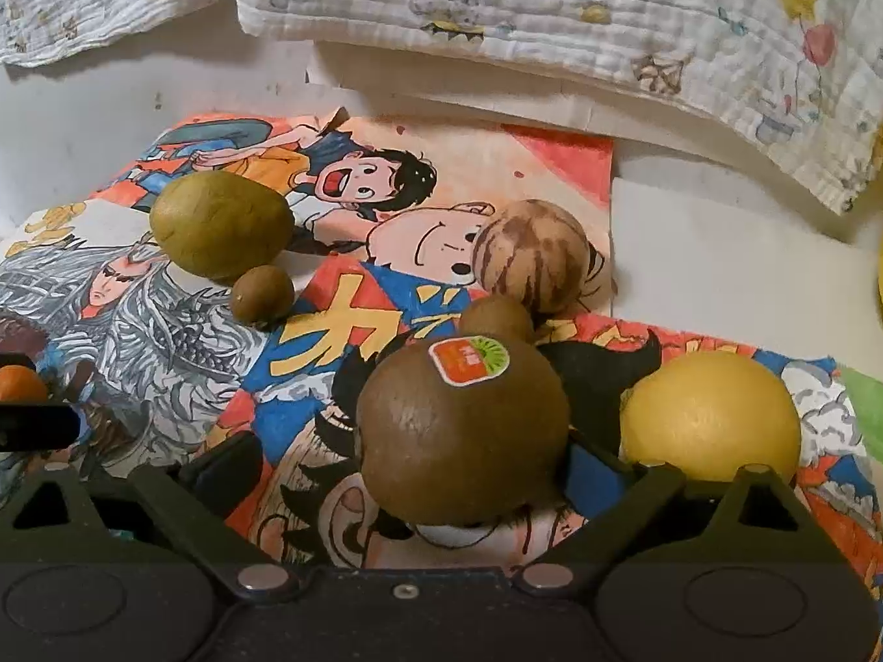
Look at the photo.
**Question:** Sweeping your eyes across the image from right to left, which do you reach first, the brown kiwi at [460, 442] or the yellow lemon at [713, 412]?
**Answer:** The yellow lemon.

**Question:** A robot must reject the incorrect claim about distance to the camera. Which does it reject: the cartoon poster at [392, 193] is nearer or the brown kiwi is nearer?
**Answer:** The cartoon poster is nearer.

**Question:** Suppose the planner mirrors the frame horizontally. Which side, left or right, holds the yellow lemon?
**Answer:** Left.

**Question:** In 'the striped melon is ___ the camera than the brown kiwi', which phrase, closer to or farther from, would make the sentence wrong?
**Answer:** Closer to.

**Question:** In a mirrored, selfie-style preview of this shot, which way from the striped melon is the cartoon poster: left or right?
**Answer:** Right.

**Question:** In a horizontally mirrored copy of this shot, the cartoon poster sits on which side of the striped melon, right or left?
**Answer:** Right.

